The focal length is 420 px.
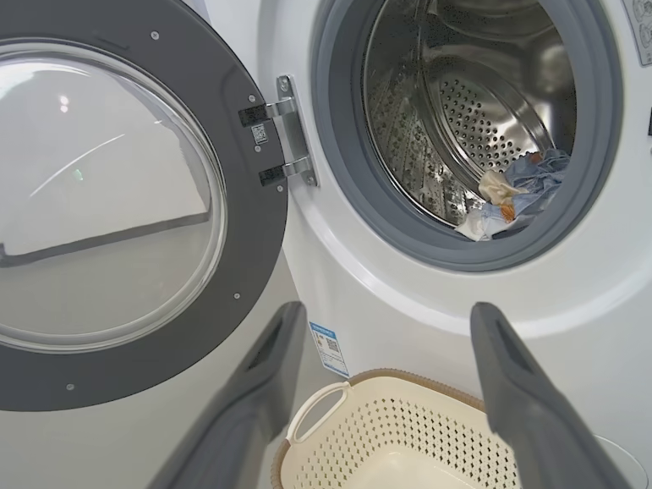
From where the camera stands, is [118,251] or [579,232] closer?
[579,232]

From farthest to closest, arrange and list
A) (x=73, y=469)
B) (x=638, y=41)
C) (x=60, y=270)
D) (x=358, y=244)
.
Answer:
(x=73, y=469) > (x=358, y=244) > (x=60, y=270) > (x=638, y=41)

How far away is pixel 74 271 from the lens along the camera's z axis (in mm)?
444

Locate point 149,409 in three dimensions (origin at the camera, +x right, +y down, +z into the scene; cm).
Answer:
(-33.0, 31.1, 81.9)

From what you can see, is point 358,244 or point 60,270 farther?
point 358,244

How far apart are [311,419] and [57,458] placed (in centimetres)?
51.4

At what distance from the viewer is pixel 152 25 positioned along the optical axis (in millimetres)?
411

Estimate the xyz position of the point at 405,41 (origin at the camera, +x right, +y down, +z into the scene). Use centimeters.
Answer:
(12.5, -31.8, 64.2)

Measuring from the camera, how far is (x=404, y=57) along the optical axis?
0.656 metres

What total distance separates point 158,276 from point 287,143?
21.5cm

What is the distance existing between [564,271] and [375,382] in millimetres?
307

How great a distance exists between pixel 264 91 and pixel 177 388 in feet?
2.035

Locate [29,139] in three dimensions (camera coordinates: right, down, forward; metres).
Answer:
(-0.261, -0.093, 0.393)

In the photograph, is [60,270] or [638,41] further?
[60,270]

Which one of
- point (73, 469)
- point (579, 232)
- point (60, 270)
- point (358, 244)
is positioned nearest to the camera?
point (579, 232)

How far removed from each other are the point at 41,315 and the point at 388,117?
51.4cm

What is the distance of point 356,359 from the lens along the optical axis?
0.678 metres

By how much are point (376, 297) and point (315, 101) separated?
259 mm

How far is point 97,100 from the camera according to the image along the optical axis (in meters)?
0.407

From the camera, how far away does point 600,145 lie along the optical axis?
0.296 meters

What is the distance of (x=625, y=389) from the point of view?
360 millimetres

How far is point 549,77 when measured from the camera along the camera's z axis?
0.597 meters

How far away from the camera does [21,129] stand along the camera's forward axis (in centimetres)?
38.9
